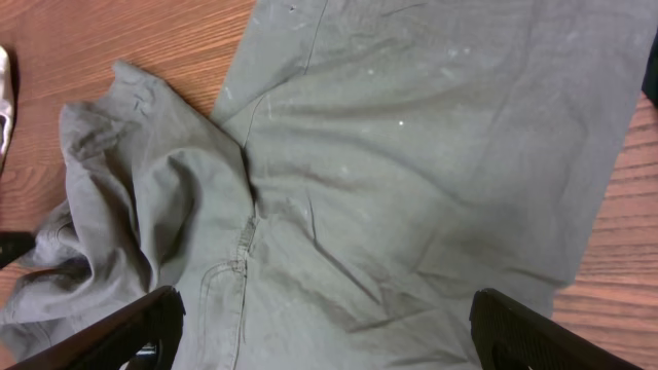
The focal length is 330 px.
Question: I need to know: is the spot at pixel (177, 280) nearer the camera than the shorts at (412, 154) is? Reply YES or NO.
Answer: NO.

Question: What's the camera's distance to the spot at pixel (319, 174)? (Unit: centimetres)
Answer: 28.3 centimetres.

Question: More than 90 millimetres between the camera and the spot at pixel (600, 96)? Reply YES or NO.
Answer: YES.

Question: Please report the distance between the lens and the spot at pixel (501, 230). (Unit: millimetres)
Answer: 233 millimetres.

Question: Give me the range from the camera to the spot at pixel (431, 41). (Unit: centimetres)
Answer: 25.1 centimetres.

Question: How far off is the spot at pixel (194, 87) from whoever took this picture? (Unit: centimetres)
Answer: 33.4 centimetres.

